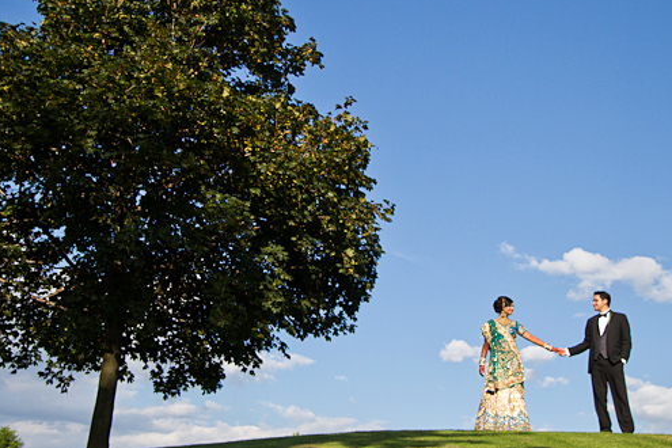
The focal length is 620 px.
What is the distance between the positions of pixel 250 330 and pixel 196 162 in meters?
5.64

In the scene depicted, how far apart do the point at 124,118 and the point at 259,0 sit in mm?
8438

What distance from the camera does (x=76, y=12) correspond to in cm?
2211

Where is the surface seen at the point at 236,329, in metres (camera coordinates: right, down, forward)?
(-3.12, 3.31, 19.79)

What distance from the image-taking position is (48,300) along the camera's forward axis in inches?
806

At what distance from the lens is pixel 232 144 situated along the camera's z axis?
1973 centimetres

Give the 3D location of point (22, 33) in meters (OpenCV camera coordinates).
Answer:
(-10.58, -6.45, 21.41)

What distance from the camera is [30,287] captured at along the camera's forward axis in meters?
20.5

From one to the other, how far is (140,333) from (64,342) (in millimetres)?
3352

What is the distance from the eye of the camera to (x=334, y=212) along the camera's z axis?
65.5 feet

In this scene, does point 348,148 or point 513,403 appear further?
point 348,148

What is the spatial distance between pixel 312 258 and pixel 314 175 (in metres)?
2.87

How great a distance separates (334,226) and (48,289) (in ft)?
32.1

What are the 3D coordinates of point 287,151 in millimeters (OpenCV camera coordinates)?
(-1520, -2274, 19513)

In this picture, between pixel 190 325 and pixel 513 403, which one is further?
pixel 190 325

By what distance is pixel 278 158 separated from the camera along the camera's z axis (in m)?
19.1

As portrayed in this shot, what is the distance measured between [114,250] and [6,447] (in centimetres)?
6840

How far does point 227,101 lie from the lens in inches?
760

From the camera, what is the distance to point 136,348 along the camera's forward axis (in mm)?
23203

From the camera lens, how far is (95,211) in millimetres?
20085
